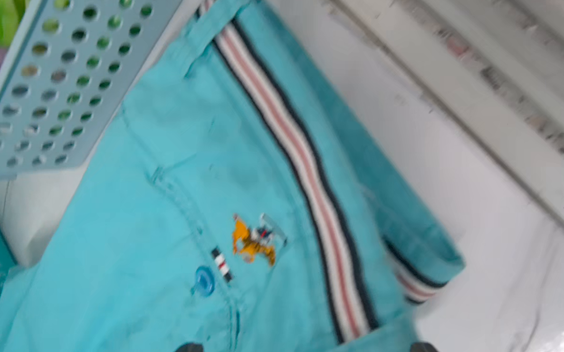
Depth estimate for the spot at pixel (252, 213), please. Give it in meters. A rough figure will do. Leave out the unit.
0.17
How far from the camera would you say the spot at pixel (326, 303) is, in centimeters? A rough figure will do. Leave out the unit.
14
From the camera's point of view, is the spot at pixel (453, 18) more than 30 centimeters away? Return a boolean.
false
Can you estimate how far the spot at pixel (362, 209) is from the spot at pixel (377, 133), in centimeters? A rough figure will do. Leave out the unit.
6
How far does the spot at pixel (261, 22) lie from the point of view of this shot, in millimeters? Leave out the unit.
163
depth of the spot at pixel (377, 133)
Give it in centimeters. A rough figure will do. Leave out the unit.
18
